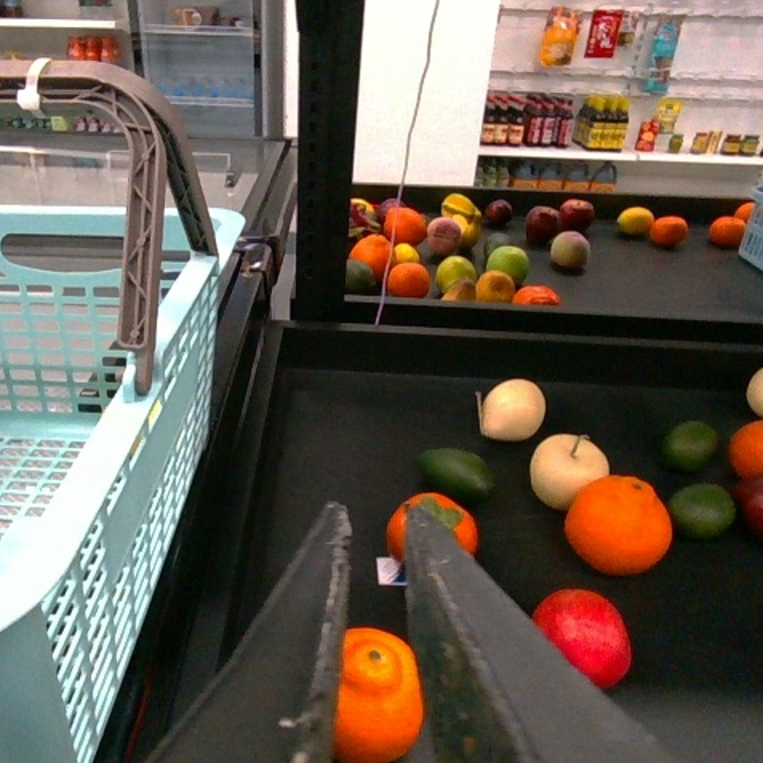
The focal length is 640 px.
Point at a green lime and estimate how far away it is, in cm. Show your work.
Pixel: (701, 507)
Edges: (695, 485), (710, 537)
Apparent size = sqrt((710 - 695)^2 + (537 - 485)^2) = 54 px
True size ≈ 5.6 cm
Depth = focal length * true size / apparent size = 640 * 5.6 / 54 = 66.4 cm
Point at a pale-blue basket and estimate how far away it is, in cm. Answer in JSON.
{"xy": [29, 432], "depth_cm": 53.7}
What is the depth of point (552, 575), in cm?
63.9
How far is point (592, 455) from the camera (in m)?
0.704
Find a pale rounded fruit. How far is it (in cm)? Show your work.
Pixel: (512, 411)
Edges: (480, 410), (544, 410)
Apparent size = 544 - 480 = 64 px
True size ≈ 7.9 cm
Depth = focal length * true size / apparent size = 640 * 7.9 / 64 = 79.0 cm
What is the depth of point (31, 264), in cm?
50.8
